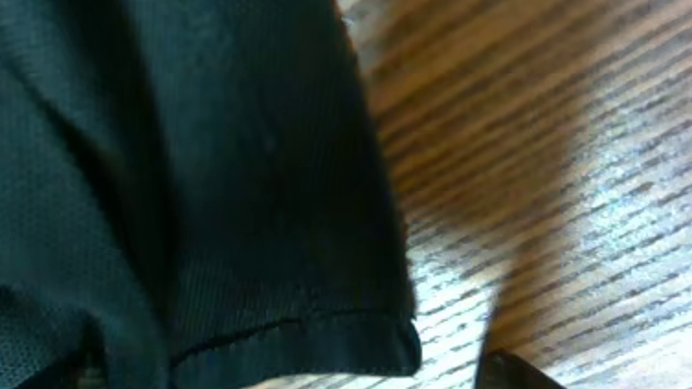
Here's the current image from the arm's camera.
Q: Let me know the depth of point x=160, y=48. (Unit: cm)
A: That's 7.3cm.
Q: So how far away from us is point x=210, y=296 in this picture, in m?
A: Roughly 0.090m.
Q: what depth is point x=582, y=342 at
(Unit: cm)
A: It's 9.9cm away.
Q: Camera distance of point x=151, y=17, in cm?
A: 7.2cm from the camera.
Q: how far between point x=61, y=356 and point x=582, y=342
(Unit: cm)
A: I get 8.2cm.
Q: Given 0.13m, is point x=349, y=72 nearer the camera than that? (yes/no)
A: yes
